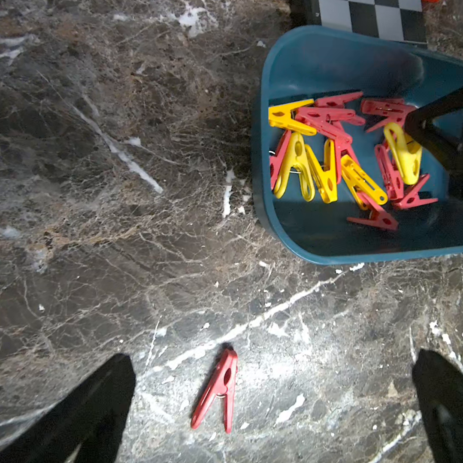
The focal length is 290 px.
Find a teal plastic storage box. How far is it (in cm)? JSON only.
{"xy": [329, 52], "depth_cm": 23.8}
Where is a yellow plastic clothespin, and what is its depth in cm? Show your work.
Position in the image: (403, 158)
Opposite edges: (395, 122), (418, 180)
Apparent size = √((418 − 395)² + (180 − 122)²) = 62 px
Real size ≈ 5.1 cm
Depth = focal length × real size / apparent size = 290 × 5.1 / 62 = 23.9 cm
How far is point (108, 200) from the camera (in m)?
0.22
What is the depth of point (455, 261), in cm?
33.8
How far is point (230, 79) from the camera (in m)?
0.26
